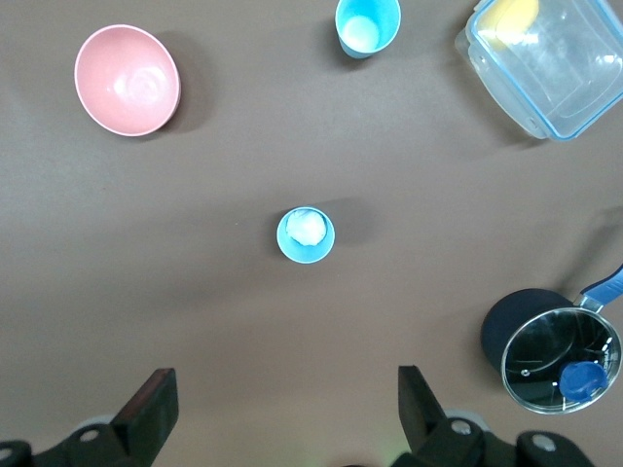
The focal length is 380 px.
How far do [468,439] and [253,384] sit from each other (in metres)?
0.60

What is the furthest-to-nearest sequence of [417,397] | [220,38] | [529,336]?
[529,336] > [220,38] > [417,397]

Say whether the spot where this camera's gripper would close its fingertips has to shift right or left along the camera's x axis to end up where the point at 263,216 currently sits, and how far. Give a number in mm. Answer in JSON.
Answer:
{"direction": "left", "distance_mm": 67}

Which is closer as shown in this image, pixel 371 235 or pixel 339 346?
pixel 371 235

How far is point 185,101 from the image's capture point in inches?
21.18

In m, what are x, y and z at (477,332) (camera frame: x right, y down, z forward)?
(0.270, 0.161, 0.619)

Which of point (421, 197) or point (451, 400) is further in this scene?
point (451, 400)

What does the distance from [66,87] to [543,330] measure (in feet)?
2.60

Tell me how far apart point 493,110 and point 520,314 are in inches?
11.77

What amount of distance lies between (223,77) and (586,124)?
1.586ft

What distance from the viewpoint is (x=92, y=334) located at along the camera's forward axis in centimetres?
62.8

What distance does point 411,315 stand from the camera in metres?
0.61

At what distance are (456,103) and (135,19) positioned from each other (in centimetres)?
46.1

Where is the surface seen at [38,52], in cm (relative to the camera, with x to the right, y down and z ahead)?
(-38.7, -25.7, 52.4)

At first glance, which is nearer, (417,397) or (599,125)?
(417,397)

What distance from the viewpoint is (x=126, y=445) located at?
0.11 metres

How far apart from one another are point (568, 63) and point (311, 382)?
0.60m

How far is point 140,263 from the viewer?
0.60 metres

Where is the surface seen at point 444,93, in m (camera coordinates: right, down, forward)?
(0.185, -0.200, 0.531)

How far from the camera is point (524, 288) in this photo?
0.60 meters

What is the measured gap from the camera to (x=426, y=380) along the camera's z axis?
642mm

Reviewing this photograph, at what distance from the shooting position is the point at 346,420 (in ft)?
2.17

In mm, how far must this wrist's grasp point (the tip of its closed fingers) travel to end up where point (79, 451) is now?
84

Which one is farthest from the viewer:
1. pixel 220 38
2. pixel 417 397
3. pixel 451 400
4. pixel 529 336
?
pixel 451 400

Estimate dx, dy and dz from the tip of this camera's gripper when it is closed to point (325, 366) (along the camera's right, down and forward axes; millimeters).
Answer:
(31, 163, 473)

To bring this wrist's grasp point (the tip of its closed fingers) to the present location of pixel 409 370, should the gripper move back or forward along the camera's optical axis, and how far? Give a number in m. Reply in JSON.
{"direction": "back", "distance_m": 0.023}

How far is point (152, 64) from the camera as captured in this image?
1.693 feet
